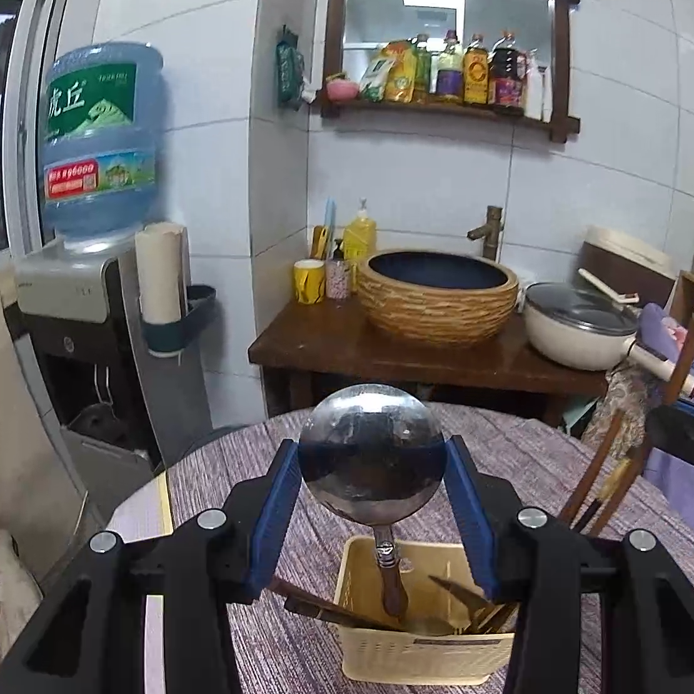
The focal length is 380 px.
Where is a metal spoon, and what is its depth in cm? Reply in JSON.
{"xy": [372, 451], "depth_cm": 11.3}
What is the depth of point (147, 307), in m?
0.593
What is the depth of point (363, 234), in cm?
103.7
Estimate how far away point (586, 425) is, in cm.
77.4
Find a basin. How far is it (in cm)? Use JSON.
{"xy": [424, 296], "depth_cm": 72.3}
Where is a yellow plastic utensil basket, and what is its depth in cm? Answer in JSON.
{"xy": [379, 656], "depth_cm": 20.2}
